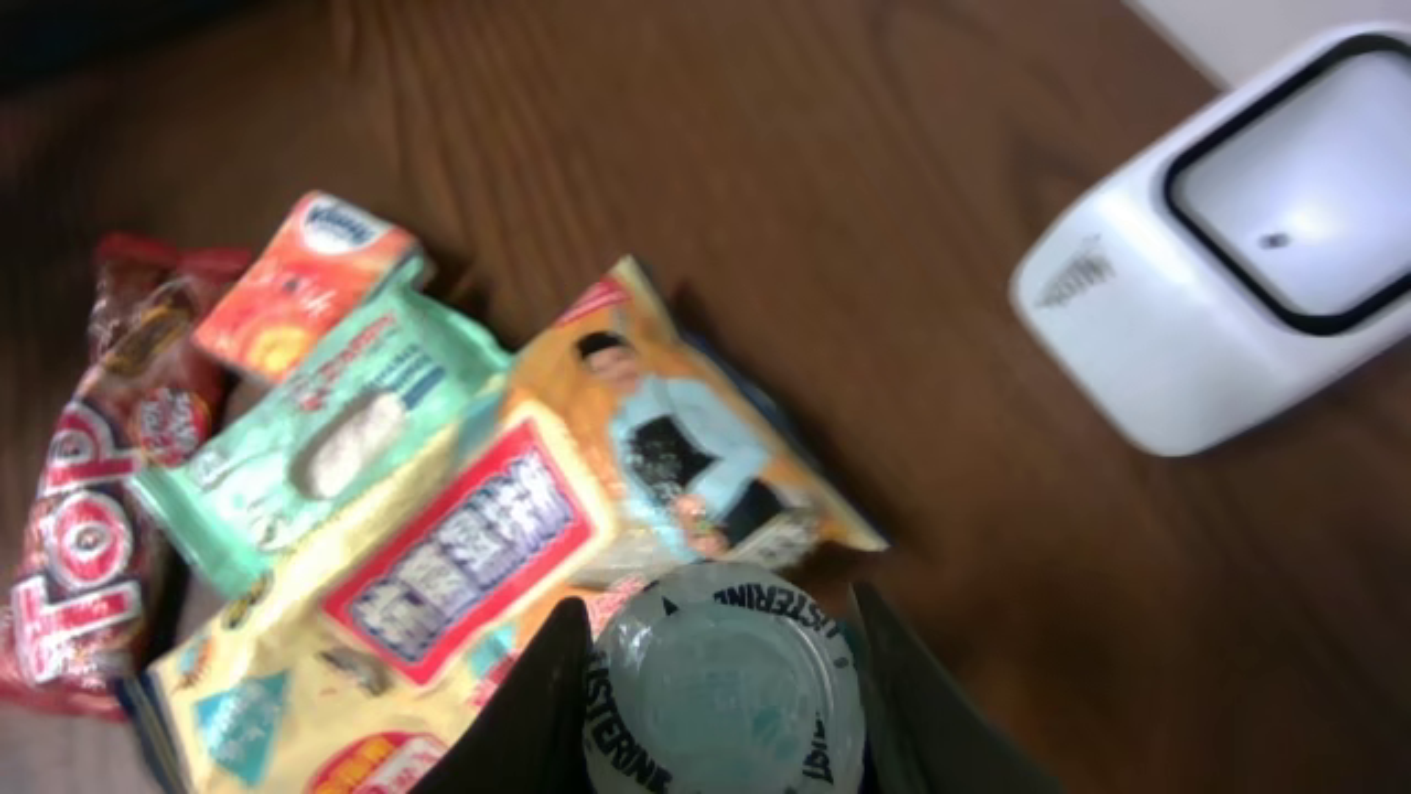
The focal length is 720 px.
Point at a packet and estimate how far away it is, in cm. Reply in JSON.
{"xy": [336, 252], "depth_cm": 26.9}
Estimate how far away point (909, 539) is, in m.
0.254
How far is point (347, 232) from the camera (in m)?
0.274
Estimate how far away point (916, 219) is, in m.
0.303
